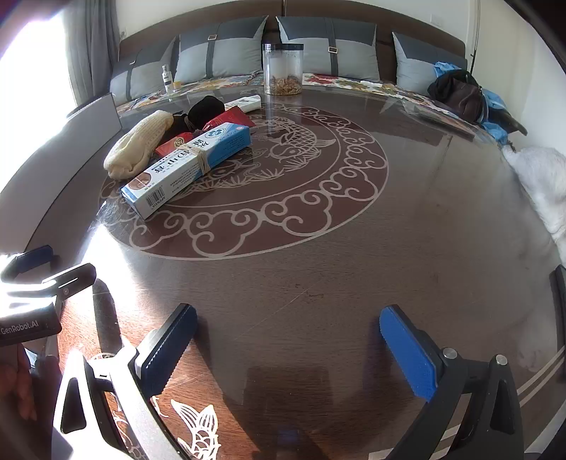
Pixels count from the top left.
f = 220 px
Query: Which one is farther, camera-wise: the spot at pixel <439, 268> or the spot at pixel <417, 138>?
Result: the spot at pixel <417, 138>
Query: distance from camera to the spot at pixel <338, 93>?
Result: around 15.9 inches
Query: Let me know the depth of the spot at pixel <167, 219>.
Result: around 6.3 inches
